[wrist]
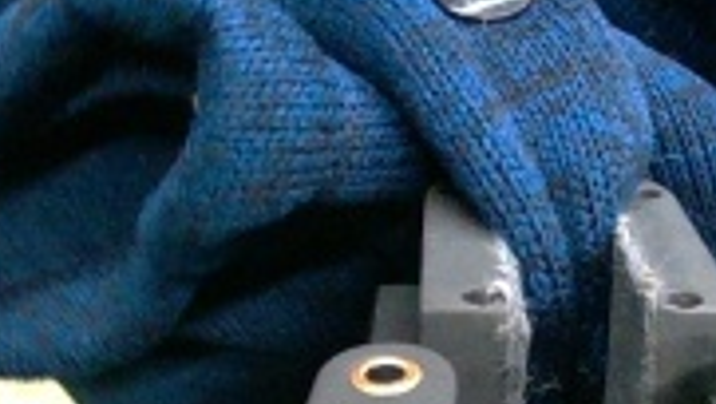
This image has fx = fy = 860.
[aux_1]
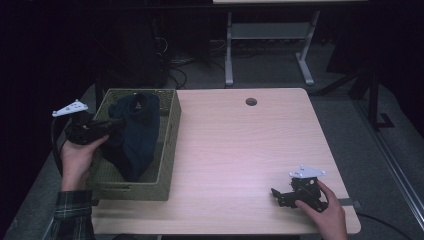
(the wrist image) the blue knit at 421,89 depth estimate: 9.1 cm
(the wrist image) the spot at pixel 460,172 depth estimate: 9.0 cm
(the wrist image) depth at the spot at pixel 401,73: 9.2 cm
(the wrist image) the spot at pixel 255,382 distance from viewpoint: 11.8 cm
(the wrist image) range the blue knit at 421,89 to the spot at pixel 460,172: 1.0 cm
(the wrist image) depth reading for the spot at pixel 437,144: 9.1 cm
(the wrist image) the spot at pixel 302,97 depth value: 9.0 cm
